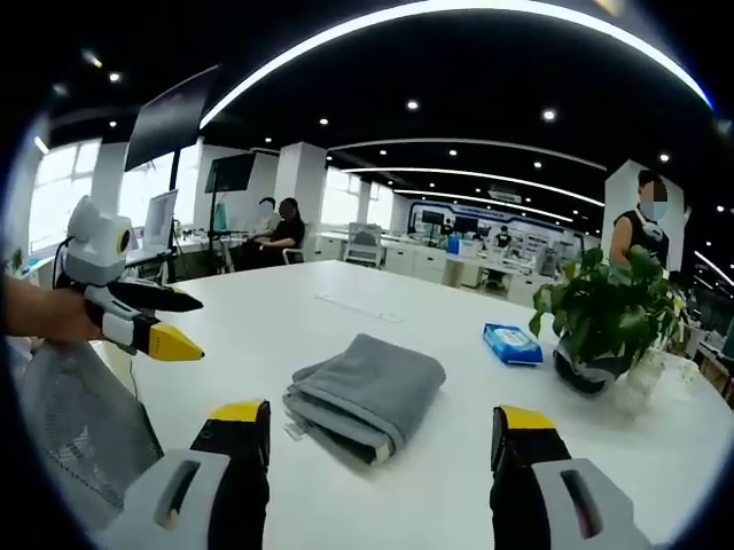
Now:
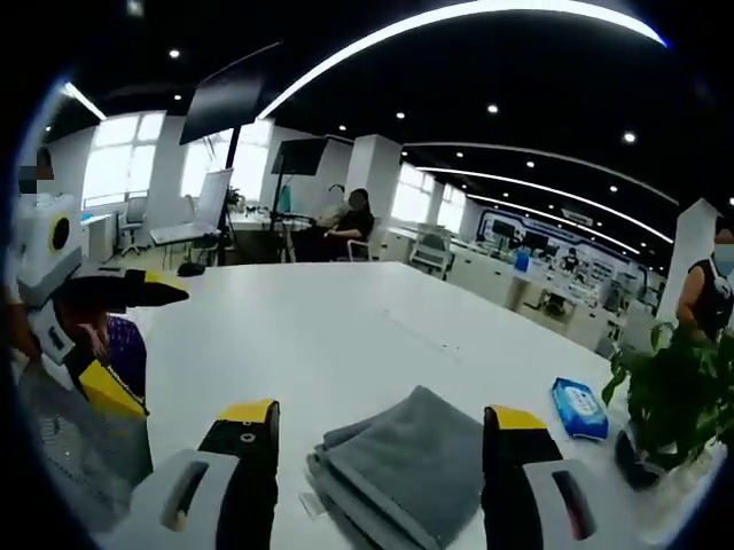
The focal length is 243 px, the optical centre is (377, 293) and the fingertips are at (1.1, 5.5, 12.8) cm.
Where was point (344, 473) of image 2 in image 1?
[313, 394]
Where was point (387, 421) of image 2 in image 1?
[339, 359]
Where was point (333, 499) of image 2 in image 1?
[307, 417]
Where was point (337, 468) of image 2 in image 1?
[307, 392]
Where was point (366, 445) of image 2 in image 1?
[326, 375]
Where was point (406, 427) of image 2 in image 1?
[355, 361]
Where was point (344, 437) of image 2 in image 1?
[308, 373]
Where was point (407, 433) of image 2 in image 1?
[356, 364]
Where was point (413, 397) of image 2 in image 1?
[356, 341]
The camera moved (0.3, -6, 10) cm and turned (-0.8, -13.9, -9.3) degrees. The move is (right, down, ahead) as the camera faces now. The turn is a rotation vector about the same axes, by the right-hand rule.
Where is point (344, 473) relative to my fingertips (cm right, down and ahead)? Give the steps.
Same point in image 1: (313, 394)
Lens distortion: too large to triangulate
Depth by eye ≈ 18.1 cm
Right of the camera ≈ -3.1 cm
Down from the camera ≈ 17.1 cm
From the fingertips = (right, down, depth) − fingertips = (-3.1, 17.1, 18.1) − (1.1, 5.5, 12.8) = (-4.2, 11.6, 5.3) cm
Is that point where the fingertips would close? no
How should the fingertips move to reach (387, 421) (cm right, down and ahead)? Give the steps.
Same point in image 1: (339, 359)
Lens distortion: too large to triangulate
Depth by eye ≈ 25.6 cm
Right of the camera ≈ 1.1 cm
Down from the camera ≈ 15.0 cm
From the fingertips = (right, down, depth) − fingertips = (1.1, 15.0, 25.6) − (1.1, 5.5, 12.8) = (0.0, 9.5, 12.8) cm
Is that point where the fingertips would close? no
